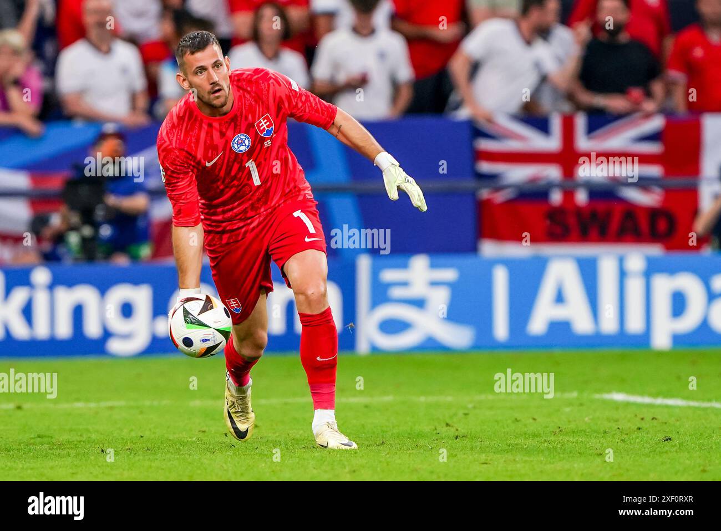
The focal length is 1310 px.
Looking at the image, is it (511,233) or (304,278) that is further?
(511,233)

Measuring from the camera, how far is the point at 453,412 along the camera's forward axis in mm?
9000

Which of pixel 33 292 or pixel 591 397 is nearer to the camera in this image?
pixel 591 397

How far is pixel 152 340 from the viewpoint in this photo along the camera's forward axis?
12.2 meters

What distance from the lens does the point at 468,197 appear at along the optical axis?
42.3 ft

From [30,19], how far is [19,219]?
245cm

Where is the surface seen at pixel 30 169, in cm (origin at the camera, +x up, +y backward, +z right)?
(93, -1273, -320)

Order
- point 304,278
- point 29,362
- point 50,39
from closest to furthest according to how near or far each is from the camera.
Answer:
1. point 304,278
2. point 29,362
3. point 50,39

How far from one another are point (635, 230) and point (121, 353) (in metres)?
5.17

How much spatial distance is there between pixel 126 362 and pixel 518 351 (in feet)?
11.9

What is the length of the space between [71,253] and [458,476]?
23.3 ft

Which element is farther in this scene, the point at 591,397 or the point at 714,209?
the point at 714,209

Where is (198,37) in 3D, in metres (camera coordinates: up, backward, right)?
(1.23, -7.10, -0.87)

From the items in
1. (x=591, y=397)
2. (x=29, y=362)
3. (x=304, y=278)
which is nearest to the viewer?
(x=304, y=278)

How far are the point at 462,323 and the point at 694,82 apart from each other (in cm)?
410

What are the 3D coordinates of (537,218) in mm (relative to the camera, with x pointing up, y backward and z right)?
(471, -13031, 1753)

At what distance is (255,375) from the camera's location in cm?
1125

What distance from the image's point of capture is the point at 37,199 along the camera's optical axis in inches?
491

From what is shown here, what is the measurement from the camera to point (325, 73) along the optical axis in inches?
535

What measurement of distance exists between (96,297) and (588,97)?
18.4 feet

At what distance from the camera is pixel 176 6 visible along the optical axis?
45.9 feet

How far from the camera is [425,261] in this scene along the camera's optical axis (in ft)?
40.3

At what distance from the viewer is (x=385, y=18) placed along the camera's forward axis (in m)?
13.9
